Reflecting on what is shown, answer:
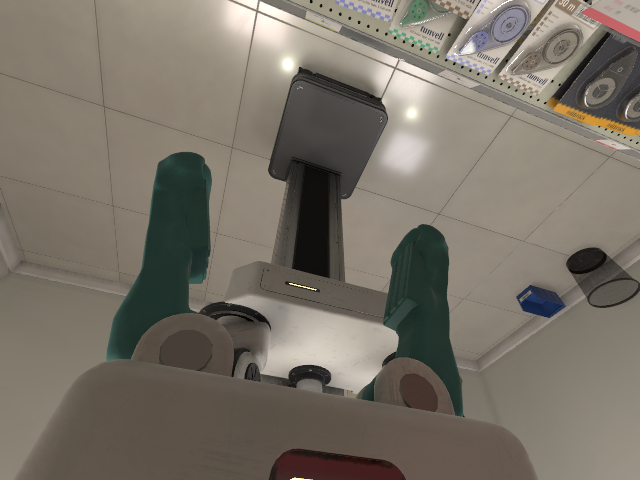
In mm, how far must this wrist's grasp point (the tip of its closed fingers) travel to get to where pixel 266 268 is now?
445

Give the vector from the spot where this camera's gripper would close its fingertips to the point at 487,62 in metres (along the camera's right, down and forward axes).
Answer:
(0.292, -0.296, 0.435)

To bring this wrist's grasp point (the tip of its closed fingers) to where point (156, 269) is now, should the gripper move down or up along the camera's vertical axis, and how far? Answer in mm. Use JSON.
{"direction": "down", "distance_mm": 17}

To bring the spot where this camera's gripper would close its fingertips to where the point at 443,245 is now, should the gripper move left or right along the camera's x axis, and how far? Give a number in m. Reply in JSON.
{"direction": "right", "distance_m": 0.048}

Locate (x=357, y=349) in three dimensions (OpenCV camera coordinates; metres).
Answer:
(0.070, 0.205, 0.605)

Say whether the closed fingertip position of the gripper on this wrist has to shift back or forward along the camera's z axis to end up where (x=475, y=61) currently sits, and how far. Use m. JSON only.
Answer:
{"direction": "forward", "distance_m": 0.433}

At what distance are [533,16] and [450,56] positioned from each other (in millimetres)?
124

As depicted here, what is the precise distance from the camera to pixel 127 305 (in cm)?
6.6

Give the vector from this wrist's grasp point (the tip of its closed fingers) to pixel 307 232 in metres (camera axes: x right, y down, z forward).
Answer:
(-0.038, -0.015, 0.951)

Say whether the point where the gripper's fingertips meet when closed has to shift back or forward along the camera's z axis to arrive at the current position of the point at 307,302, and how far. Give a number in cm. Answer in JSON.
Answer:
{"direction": "forward", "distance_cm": 41.1}

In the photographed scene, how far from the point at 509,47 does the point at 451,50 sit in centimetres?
9.5

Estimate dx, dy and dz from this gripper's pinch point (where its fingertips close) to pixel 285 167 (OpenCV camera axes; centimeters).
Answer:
(-14.9, -31.1, 131.0)

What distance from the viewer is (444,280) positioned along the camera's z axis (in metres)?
0.11

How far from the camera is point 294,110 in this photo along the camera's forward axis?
4.162ft

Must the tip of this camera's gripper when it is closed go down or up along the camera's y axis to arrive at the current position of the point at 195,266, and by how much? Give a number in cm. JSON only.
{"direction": "down", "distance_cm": 1.7}

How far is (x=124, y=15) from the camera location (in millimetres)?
1282

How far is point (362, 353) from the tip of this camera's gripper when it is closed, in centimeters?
54.7

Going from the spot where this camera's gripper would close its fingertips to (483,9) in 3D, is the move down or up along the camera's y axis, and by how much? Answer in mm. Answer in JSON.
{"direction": "up", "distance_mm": 341}

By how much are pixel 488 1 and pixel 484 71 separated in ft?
0.36

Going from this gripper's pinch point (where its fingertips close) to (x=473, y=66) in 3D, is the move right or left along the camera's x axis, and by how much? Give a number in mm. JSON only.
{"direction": "right", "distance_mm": 271}
